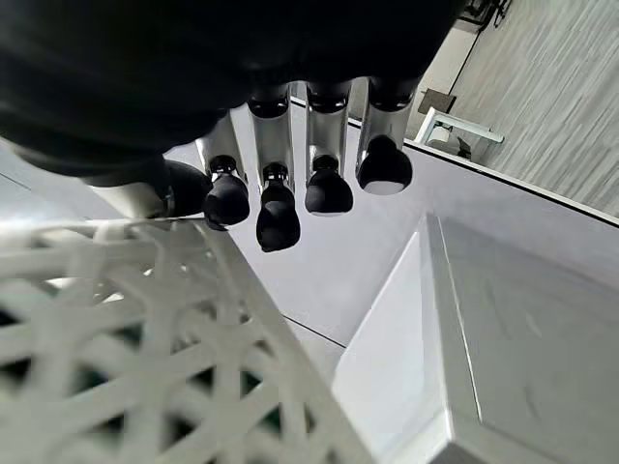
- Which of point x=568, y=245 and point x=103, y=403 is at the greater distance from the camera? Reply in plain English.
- The farther one is point x=568, y=245.
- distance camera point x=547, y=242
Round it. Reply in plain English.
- Point x=547, y=242 sits about 0.64 m away.
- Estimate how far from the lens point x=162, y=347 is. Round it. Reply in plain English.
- Approximately 0.09 m.
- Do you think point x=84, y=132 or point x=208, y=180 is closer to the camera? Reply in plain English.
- The nearer one is point x=84, y=132.
